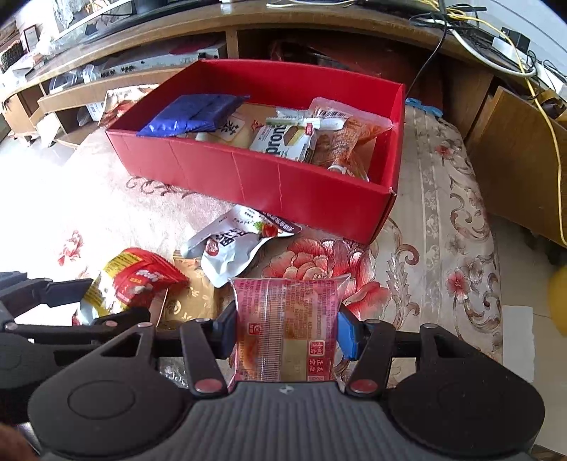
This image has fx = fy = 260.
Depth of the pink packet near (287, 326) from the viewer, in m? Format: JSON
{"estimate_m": 0.125}
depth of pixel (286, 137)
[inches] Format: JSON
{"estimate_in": 8.8}
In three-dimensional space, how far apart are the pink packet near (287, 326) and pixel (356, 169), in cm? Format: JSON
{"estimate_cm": 14.7}
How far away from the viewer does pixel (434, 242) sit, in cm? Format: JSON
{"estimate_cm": 21.6}
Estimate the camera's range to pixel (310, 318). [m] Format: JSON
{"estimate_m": 0.127}
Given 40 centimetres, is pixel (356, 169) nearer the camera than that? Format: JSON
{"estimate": true}
